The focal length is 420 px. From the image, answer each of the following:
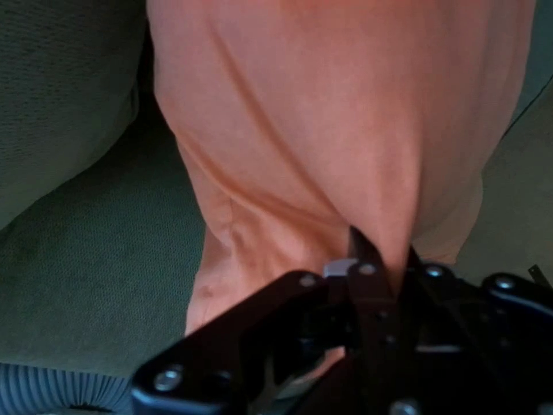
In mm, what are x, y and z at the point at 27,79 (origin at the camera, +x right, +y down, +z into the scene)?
(-150, -77, 263)

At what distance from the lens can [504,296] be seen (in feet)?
0.368

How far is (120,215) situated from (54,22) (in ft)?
0.777

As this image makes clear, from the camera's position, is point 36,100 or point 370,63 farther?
point 36,100

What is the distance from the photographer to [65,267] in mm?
438

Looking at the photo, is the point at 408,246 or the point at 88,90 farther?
the point at 88,90

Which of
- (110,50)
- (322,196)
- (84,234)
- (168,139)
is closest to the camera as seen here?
(322,196)

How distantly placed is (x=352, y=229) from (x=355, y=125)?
0.039 m

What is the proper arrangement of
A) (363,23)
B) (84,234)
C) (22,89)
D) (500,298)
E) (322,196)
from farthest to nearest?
(84,234) > (22,89) > (322,196) > (363,23) > (500,298)

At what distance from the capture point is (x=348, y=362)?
0.091 meters

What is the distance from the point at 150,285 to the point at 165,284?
0.051 feet

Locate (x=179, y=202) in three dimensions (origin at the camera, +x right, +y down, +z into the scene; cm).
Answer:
(-11.2, -0.6, 49.4)

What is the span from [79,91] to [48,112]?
3.0 cm

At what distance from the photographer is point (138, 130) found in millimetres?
514

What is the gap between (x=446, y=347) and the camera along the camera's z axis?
97 mm

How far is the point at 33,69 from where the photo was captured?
26.3 centimetres

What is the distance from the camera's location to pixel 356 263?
133mm

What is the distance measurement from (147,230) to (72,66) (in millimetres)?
209

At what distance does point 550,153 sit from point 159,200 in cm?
84.0

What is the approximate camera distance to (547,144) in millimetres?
879

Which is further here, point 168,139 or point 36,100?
point 168,139

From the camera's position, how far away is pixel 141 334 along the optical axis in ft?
1.560

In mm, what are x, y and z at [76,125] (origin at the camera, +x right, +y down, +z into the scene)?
(-162, -66, 353)
